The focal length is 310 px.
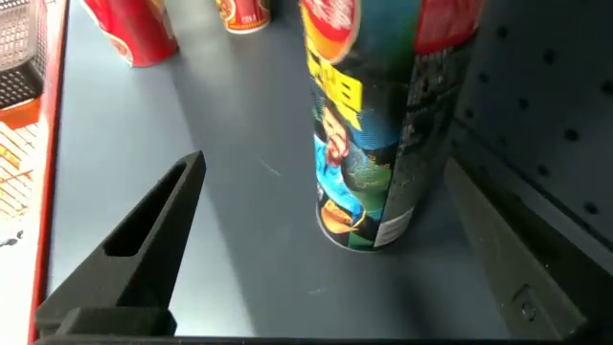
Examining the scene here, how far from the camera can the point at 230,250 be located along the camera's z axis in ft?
0.702

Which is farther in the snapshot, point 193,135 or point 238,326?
point 193,135

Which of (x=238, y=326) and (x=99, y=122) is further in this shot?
(x=99, y=122)

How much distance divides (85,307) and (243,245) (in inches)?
6.07

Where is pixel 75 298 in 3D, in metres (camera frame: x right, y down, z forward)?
(-0.048, 0.027, 0.065)

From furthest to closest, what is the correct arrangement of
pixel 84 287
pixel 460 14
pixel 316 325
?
pixel 316 325
pixel 460 14
pixel 84 287

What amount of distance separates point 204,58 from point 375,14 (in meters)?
0.306

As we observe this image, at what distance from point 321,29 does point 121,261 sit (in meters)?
0.084

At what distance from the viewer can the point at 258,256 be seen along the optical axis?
0.211 m

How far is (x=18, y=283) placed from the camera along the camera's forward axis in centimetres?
21.7

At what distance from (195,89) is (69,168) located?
0.132 metres

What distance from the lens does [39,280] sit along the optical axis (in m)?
0.214

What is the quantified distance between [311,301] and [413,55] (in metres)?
0.157

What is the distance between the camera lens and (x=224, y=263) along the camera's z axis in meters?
0.209

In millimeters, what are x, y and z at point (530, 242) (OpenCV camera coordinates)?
(57, 18, 79)

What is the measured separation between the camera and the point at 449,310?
18.5cm

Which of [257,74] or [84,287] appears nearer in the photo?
[84,287]

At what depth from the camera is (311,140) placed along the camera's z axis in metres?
0.259

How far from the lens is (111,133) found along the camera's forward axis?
0.961ft

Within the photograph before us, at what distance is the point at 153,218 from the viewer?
8.9 centimetres

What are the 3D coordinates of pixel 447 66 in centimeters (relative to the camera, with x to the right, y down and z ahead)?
(4.6, -3.4, 10.2)

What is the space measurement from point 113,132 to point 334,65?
26.8cm

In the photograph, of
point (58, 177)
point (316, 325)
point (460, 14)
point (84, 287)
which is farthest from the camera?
point (58, 177)
